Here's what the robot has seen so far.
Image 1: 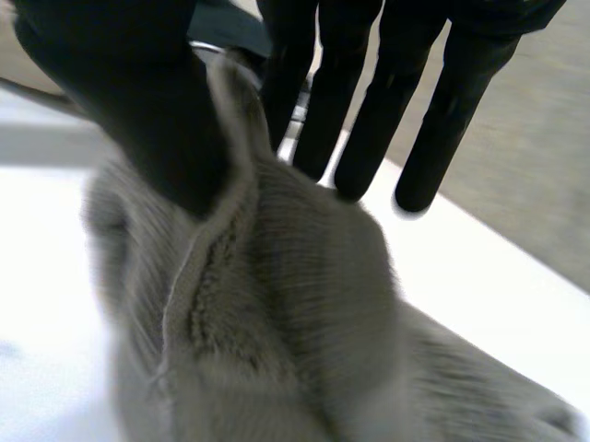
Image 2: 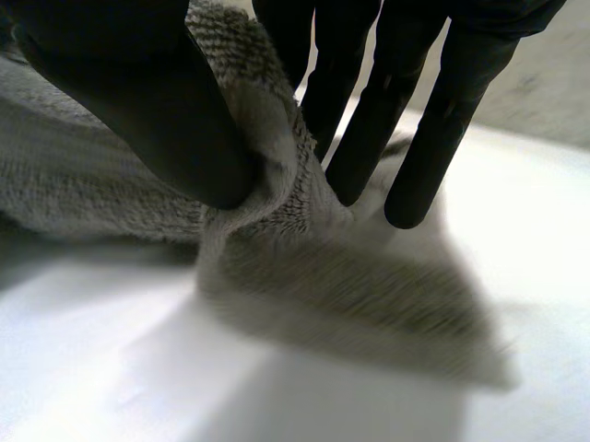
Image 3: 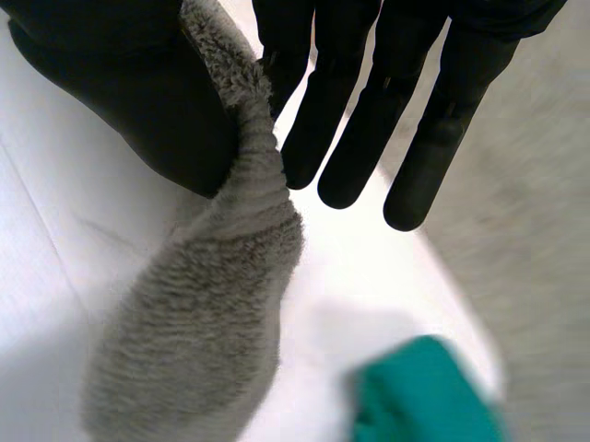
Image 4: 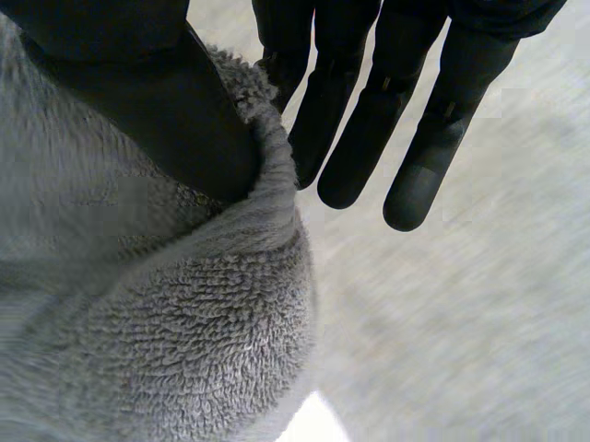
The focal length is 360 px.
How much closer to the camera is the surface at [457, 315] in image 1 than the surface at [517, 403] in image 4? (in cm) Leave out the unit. 19
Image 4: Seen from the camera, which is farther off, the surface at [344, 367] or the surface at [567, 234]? surface at [344, 367]
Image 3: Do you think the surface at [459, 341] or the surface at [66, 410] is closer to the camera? surface at [66, 410]
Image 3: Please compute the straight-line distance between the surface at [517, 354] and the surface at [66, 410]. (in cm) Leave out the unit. 65
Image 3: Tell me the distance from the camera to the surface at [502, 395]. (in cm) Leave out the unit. 63
